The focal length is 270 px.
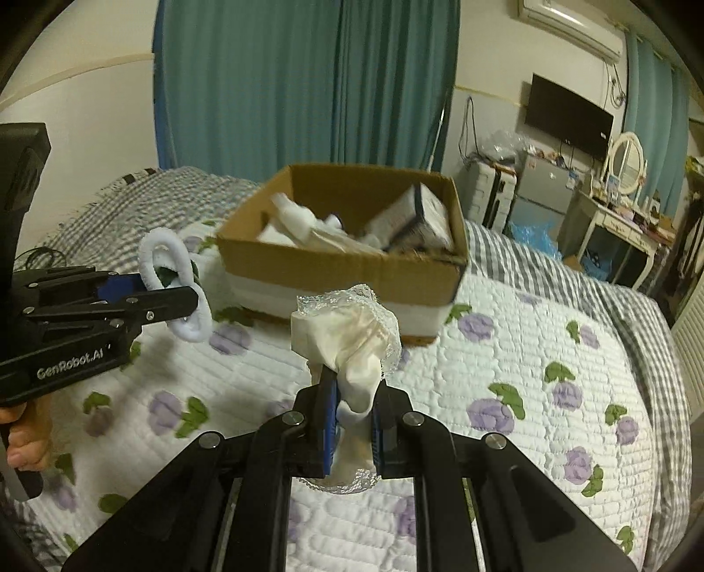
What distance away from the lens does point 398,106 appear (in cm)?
169.5

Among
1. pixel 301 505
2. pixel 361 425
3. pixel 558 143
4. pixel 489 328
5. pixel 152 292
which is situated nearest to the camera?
pixel 361 425

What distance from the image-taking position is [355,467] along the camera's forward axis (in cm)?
9.9

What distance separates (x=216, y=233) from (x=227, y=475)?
0.20m

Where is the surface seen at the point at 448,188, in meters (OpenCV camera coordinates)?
(0.122, -0.135, 0.307)

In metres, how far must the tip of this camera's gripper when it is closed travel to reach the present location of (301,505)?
0.12

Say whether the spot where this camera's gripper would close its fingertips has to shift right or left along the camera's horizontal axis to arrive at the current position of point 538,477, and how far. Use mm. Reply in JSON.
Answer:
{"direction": "right", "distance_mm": 48}

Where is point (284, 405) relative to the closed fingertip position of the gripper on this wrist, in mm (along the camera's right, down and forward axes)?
(-59, 59, 90)

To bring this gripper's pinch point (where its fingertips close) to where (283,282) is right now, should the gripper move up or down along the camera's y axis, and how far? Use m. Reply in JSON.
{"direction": "up", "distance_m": 0.048}

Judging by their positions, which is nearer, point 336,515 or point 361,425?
point 361,425

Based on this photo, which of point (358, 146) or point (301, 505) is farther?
point (358, 146)

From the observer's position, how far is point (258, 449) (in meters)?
0.06

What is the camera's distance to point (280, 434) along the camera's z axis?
7.1 cm

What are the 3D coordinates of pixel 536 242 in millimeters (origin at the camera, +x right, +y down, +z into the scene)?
(1010, -288, 1214)

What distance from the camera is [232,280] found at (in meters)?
0.25

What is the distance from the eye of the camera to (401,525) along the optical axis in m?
0.14

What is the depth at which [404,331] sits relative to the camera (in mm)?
250

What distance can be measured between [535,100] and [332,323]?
7.093 feet

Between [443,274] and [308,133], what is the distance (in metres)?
1.87

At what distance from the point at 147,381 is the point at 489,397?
0.35 m

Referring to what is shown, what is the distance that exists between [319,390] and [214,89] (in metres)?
1.34

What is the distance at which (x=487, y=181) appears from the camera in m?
1.41

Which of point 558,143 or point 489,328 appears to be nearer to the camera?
point 489,328

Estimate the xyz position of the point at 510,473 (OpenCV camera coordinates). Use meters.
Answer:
(0.042, 0.047, 0.051)

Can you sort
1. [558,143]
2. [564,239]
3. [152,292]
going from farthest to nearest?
[564,239] → [558,143] → [152,292]

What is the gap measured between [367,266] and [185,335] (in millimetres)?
140

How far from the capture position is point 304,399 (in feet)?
0.30
